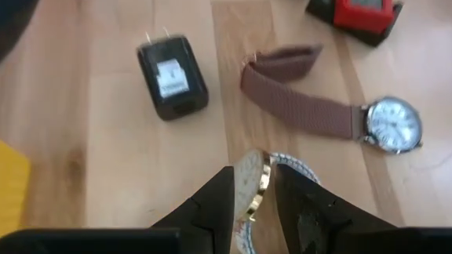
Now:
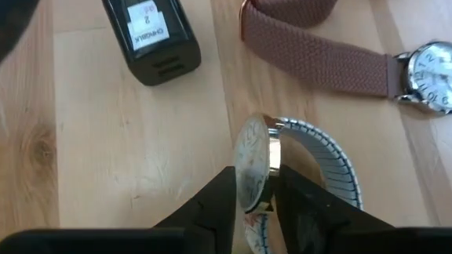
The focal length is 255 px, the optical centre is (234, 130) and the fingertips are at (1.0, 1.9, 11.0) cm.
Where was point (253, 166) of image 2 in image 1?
[246, 186]
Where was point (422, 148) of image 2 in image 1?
[379, 179]
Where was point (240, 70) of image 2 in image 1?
[238, 111]
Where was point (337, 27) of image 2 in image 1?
[314, 82]
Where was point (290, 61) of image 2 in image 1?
[277, 108]
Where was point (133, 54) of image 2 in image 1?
[160, 100]
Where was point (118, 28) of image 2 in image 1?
[149, 79]
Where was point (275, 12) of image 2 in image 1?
[267, 71]
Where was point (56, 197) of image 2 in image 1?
[83, 210]
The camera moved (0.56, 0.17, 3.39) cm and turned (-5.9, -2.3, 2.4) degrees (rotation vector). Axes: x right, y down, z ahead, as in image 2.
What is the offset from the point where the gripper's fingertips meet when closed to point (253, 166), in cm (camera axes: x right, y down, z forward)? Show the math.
Same point in image 1: (246, 186)
Lens distortion: small
Corrected for the turn = (246, 186) rotated by (5.9, 2.3, -2.4) degrees = (258, 158)
Disparity in y = 158 - 166 = -8 px, too small to triangulate
Depth by eye: about 10.1 cm
Right of the camera = (x - centre x) * depth / focal length = (253 - 234) * 10.1 / 255 = 0.8 cm
Down from the camera = (y - centre y) * depth / focal length = (166 - 130) * 10.1 / 255 = 1.4 cm
Offset = (right, down, depth) - fingertips = (0.8, 1.4, 10.1) - (1.0, 1.9, 11.0) = (-0.2, -0.5, -0.9) cm
Would the fingertips close on that exact spot? yes
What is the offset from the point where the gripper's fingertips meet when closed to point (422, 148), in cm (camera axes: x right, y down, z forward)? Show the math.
Same point in image 1: (379, 179)
Lens distortion: small
Corrected for the turn = (379, 179) rotated by (5.9, 2.3, -2.4) degrees = (392, 147)
Disparity in x = 392 - 422 = -30 px
Pixels from centre = 392 - 234 = 158 px
Depth = (focal length * move right - pixels from centre * move ahead) / disparity = (255 * 0.56 - 158 * 3.39) / (-30) = (142.8 - 535.62) / (-30) = -392.82 / (-30) = 13.1 cm
Right of the camera = (x - centre x) * depth / focal length = (422 - 234) * 13.1 / 255 = 9.7 cm
Down from the camera = (y - centre y) * depth / focal length = (148 - 130) * 13.1 / 255 = 0.9 cm
Offset = (right, down, depth) - fingertips = (9.7, 0.9, 13.1) - (1.0, 1.9, 11.0) = (8.7, -1.0, 2.1) cm
Would the fingertips close on that exact spot? no
